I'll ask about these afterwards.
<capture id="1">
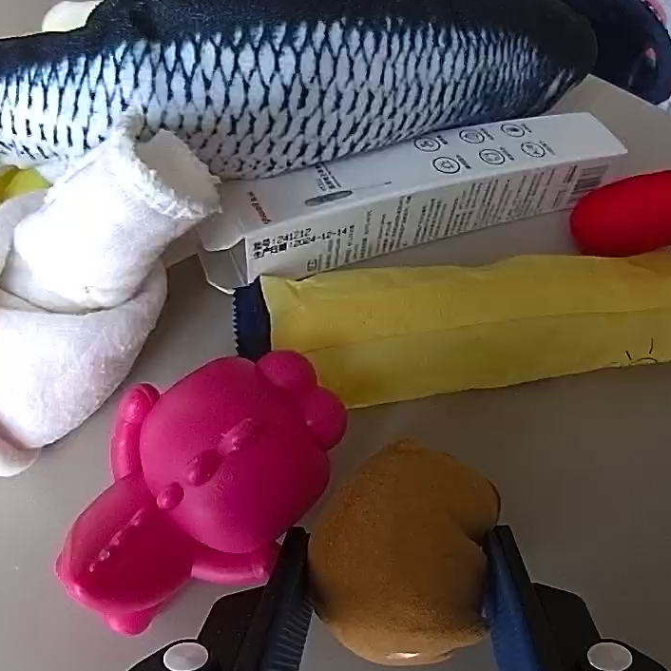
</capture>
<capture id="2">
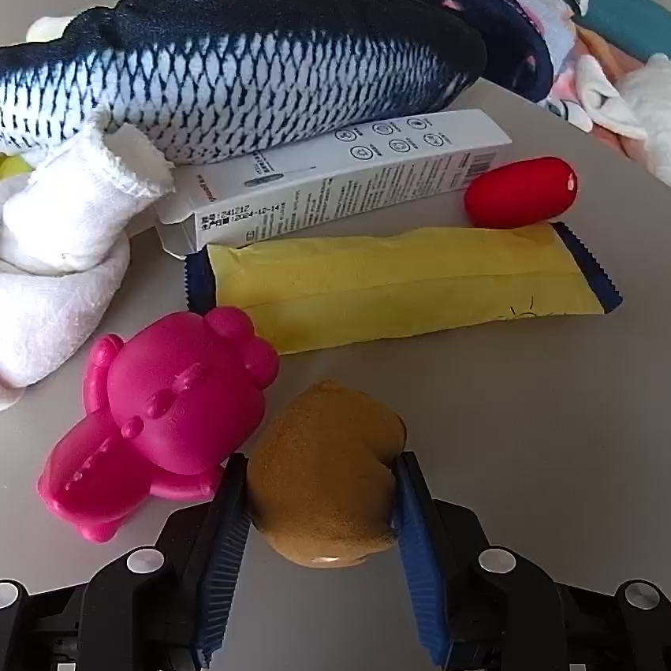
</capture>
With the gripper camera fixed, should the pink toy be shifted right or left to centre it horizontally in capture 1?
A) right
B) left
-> A
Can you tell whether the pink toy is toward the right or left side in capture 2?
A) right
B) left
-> B
